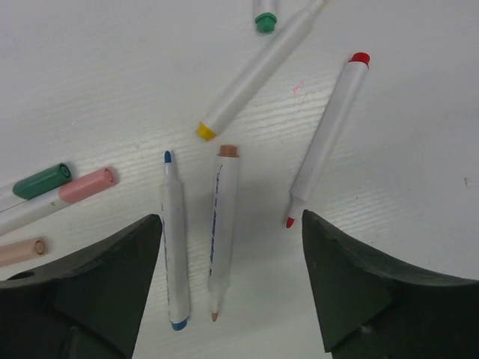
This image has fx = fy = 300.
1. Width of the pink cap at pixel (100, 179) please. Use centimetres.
~1.3 centimetres.
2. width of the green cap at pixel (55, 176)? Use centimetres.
~1.2 centimetres.
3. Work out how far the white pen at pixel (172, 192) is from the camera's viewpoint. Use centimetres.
~18.3 centimetres.
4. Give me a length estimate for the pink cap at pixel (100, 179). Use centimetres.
~3.4 centimetres.
